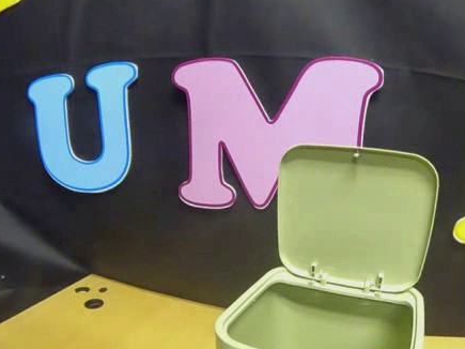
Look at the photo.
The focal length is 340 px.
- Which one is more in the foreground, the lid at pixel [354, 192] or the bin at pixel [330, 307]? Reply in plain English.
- In this photo, of the lid at pixel [354, 192] and the bin at pixel [330, 307], the one closer to the camera is the lid.
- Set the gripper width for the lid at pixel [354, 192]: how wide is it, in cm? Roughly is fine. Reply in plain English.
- The real-world width of the lid at pixel [354, 192] is close to 19 centimeters.
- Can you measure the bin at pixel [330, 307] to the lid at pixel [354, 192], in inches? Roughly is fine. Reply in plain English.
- The straight-line distance between the bin at pixel [330, 307] and the lid at pixel [354, 192] is 7 inches.
